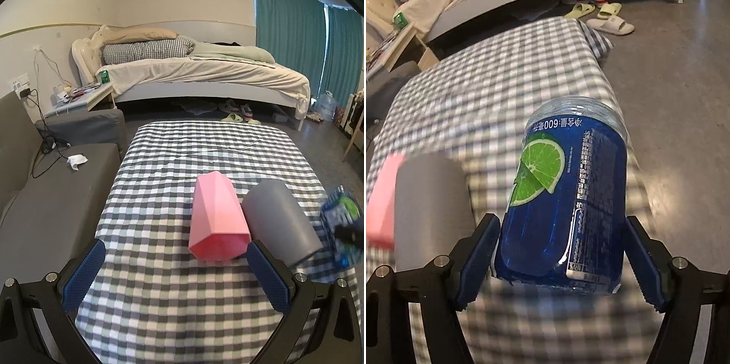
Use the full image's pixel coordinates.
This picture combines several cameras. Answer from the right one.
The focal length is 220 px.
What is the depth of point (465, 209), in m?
0.156
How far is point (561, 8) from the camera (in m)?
1.335
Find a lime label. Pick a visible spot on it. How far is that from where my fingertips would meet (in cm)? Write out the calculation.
Where the fingertips would meet: at (562, 221), depth ≈ 12.9 cm
Lime label: at (568, 199), depth ≈ 9.6 cm
Forward = object depth - fingertip depth = 9.6 - 12.9 = -3.3 cm
Right of the fingertips ≈ 0.2 cm
Down from the fingertips ≈ -1.9 cm
Total distance = sqrt(forward^2 + right^2 + down^2) = sqrt((-3.3)^2 + 0.2^2 + (-1.9)^2) = 3.8 cm
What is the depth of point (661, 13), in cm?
107.7
